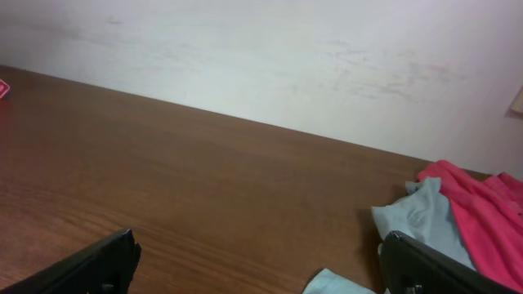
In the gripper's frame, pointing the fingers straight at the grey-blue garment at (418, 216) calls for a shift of 0.21 m to the right and 0.16 m down.
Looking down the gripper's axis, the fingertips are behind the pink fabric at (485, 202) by 0.24 m.
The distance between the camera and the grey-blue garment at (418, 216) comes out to 0.36 m.
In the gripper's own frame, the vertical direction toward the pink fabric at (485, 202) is down.
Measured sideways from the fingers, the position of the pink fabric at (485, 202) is 0.32 m to the right.
